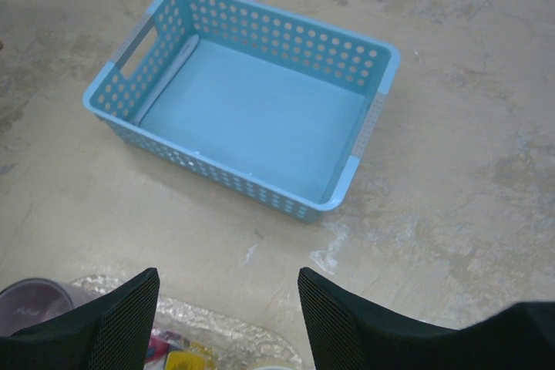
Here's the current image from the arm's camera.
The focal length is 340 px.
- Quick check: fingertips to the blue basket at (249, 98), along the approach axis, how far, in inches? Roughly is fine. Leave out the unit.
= 13
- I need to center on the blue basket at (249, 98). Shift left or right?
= right
